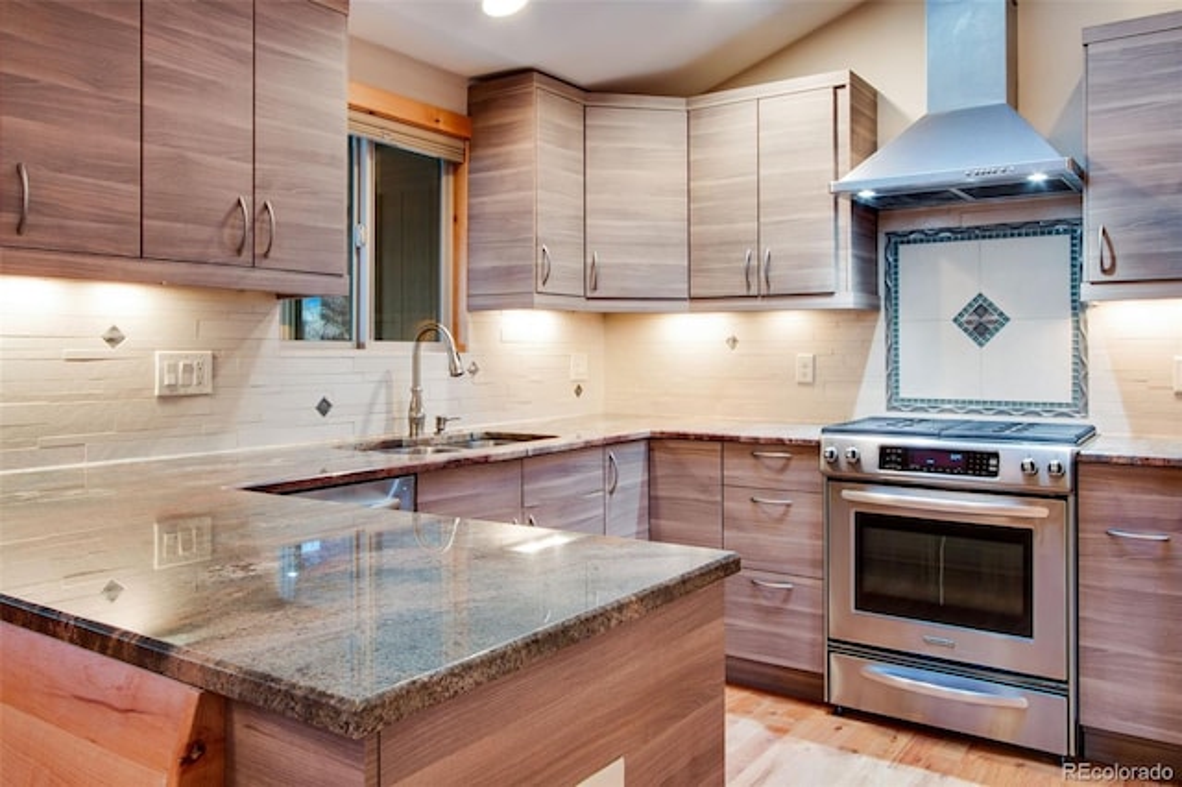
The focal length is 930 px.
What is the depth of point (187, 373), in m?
2.641
